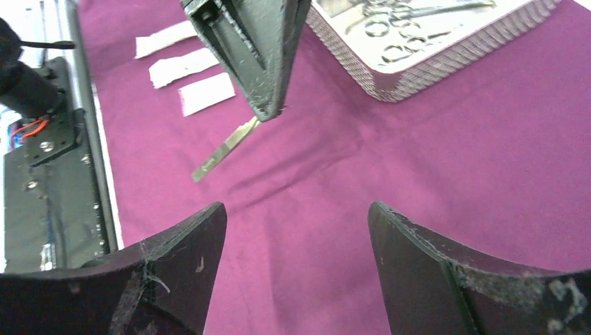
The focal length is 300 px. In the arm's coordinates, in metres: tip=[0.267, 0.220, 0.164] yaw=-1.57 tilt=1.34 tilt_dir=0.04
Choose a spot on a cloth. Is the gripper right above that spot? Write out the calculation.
Cloth: at (470, 153)
Going straight down, the gripper lands at: (327, 261)
Offset right in the picture ~ 0.151 m
Offset up in the picture ~ 0.101 m
Picture right, in the arm's axes = (cos(yaw), sin(yaw)) = (cos(-1.57), sin(-1.57)) = (0.001, -1.000)
Picture up, in the arm's axes = (-sin(yaw), cos(yaw)) = (1.000, 0.001)
Move = offset right * picture right + offset up * picture up = 0.151 * (0.001, -1.000) + 0.101 * (1.000, 0.001) = (0.101, -0.151) m
New position = tip + move = (0.267, 0.220) + (0.101, -0.151) = (0.368, 0.069) m
Length of the move = sqrt(0.101**2 + (-0.151)**2) = 0.182 m
Lined up (within 0.02 m)? 0.182 >= 0.02, so no
